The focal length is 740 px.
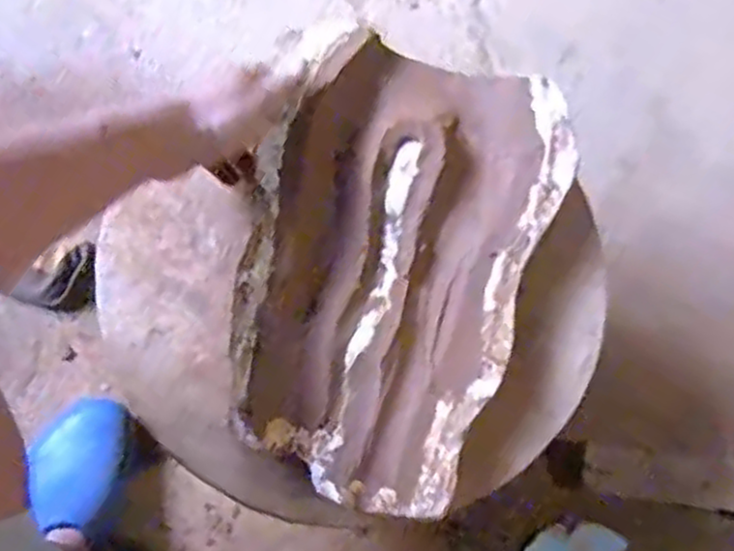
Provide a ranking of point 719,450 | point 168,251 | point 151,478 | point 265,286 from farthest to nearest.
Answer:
point 719,450
point 151,478
point 168,251
point 265,286

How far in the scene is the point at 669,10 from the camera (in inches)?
40.55

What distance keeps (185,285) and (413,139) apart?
8.29 inches

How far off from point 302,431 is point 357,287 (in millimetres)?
110

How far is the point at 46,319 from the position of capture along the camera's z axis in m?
0.838

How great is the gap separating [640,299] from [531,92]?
0.408m

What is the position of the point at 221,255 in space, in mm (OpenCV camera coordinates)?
(-118, -16, 583)

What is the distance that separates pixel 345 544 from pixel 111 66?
26.50 inches

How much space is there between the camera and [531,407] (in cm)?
59.4

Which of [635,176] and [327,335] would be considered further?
[635,176]

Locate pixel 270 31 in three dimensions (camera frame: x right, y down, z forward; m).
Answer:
(-0.135, -0.326, 0.996)

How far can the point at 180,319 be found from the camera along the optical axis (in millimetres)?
570

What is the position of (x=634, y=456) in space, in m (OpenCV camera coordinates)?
(0.296, 0.206, 0.879)

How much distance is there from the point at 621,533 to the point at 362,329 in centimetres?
48.3

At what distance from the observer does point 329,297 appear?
0.534 m

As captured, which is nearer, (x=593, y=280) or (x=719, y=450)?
(x=593, y=280)

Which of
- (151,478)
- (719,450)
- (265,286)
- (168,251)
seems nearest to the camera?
(265,286)

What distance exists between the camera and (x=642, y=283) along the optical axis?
93.3 centimetres

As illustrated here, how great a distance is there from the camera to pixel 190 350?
1.842 feet

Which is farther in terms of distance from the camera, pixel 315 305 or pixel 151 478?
pixel 151 478

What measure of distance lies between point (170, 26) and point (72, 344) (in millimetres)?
452

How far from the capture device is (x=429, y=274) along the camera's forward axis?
0.559 m

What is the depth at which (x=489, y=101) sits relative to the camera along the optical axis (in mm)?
613
